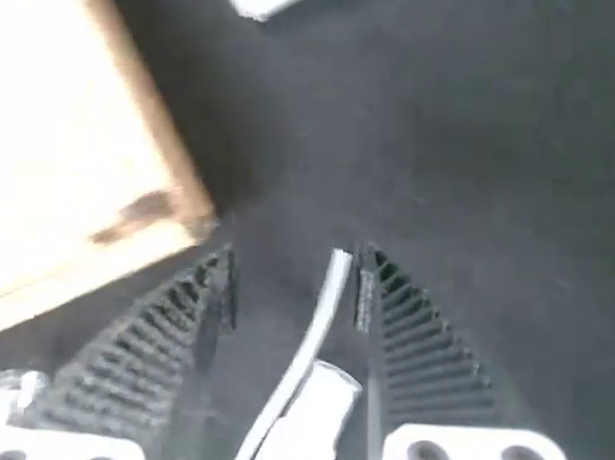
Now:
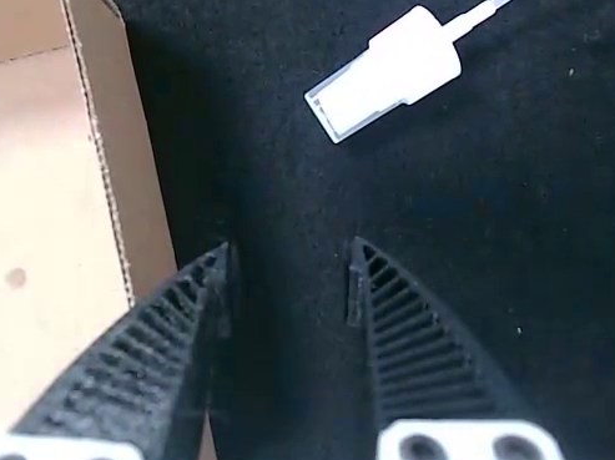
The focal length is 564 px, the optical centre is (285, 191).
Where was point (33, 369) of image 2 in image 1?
out of view
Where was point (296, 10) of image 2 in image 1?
out of view
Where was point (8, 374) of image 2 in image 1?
out of view
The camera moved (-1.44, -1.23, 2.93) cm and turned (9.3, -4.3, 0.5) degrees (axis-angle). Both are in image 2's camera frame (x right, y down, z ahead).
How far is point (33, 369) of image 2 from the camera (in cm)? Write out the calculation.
Match in image 1: out of view, so can't triangulate
Depth ≈ 17.8 cm
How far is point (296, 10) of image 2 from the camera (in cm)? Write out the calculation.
Match in image 1: out of view, so can't triangulate
Depth ≈ 18.7 cm
